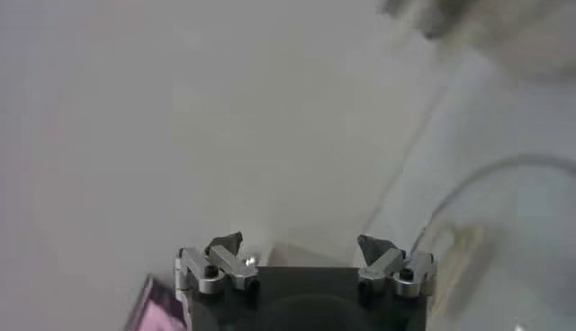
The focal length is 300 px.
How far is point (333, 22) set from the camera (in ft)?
2.20

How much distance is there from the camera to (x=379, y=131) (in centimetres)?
70.2

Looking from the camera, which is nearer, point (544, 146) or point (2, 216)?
point (544, 146)

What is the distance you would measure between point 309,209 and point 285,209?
0.06 meters

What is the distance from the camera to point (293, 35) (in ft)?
2.24

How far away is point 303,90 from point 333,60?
9.5 centimetres

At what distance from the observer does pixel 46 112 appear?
2.598 ft

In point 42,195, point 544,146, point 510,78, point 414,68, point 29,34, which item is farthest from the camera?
point 42,195

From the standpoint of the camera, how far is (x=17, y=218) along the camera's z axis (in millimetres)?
872

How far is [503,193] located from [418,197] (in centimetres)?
20.2

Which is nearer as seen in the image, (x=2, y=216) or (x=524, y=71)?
(x=524, y=71)

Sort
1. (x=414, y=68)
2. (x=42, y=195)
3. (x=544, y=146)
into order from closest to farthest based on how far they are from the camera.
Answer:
(x=544, y=146)
(x=414, y=68)
(x=42, y=195)

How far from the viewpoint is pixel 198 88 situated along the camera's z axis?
733 millimetres

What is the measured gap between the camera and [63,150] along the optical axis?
31.89 inches

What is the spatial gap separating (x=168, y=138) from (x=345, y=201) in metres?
0.48

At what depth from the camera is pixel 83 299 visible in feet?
2.96

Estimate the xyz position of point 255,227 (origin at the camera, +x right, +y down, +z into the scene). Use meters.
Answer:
(-0.090, 0.159, 0.783)

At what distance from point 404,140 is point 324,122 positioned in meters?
0.19

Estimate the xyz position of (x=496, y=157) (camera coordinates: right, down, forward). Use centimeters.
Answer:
(27.8, -1.2, 39.4)

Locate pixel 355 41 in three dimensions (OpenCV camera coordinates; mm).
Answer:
(150, -285, 672)

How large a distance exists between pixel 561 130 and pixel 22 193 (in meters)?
1.20

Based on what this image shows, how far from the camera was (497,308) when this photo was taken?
0.977 ft

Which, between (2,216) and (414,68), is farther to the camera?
(2,216)
